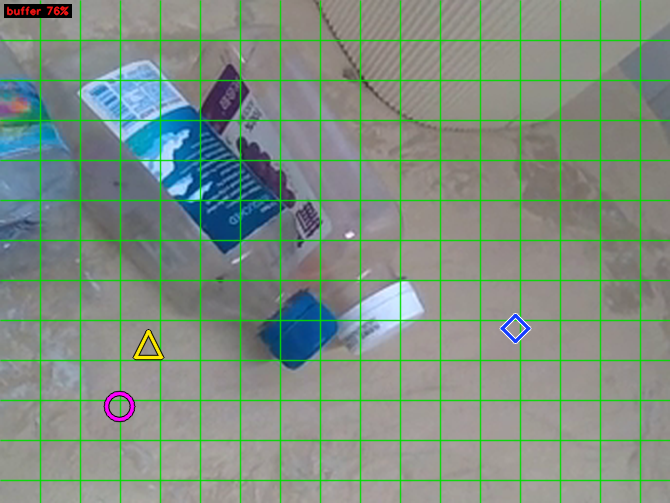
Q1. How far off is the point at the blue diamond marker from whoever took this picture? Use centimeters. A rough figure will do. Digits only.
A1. 45

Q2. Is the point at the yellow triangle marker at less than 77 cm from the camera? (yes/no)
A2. Yes

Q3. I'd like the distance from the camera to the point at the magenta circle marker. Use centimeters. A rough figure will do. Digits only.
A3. 30

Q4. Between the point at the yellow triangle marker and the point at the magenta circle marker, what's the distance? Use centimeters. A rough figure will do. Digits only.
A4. 3

